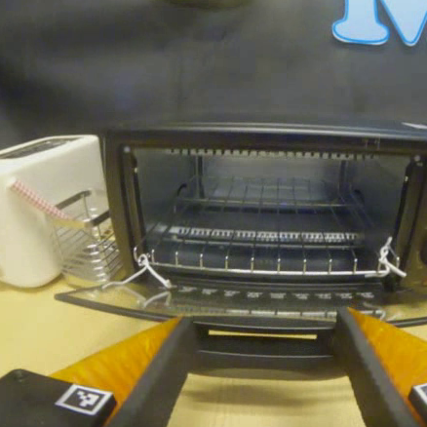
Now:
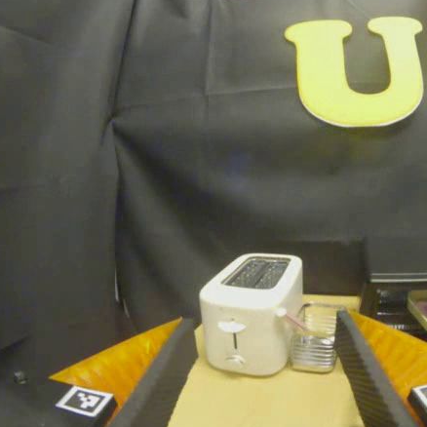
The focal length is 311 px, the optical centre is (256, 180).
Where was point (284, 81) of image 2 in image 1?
out of view
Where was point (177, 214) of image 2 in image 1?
[8, 119]
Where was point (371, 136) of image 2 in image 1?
[212, 11]
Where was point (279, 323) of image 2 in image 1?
[20, 203]
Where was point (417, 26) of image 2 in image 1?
out of view
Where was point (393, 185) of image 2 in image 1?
[229, 63]
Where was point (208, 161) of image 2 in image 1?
[34, 54]
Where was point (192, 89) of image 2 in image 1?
out of view
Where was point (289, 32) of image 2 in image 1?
out of view
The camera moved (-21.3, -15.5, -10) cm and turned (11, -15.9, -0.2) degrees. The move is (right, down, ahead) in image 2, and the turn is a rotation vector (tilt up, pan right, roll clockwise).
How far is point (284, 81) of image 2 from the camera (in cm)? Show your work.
In image 1: out of view, so can't triangulate
Depth by eye: about 74.9 cm
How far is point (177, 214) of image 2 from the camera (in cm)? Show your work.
In image 1: (8, 119)
Lens distortion: too large to triangulate
Depth by eye: about 85.6 cm
